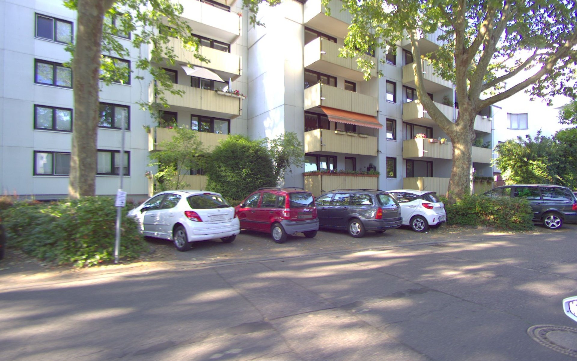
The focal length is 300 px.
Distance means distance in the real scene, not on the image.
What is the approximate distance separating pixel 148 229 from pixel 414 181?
62.1ft

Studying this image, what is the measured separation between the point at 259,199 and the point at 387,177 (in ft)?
49.9

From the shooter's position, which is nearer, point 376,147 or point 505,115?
point 376,147

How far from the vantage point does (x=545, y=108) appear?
28.8 metres

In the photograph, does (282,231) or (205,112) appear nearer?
(282,231)

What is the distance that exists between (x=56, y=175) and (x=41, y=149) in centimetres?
169

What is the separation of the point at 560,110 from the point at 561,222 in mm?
16802

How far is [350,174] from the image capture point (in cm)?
1992

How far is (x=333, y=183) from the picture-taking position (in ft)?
62.3

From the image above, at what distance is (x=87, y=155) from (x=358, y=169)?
16100 millimetres

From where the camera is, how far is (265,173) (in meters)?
14.8

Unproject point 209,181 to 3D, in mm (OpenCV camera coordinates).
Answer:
(-3891, -32, 14190)

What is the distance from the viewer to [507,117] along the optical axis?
100ft

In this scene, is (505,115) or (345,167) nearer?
(345,167)

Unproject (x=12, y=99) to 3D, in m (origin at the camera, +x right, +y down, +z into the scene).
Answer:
(-16.62, -4.78, 17.70)

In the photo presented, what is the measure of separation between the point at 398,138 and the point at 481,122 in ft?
33.8

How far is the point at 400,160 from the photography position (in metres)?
23.0

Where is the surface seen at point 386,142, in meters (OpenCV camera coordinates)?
(7.14, -2.90, 22.01)

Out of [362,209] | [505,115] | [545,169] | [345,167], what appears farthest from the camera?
[505,115]

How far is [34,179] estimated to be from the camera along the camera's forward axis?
18246 mm

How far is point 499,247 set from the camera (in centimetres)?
757

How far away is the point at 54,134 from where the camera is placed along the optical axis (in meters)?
18.8

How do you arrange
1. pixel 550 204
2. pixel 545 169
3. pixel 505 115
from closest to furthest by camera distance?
pixel 550 204 < pixel 545 169 < pixel 505 115
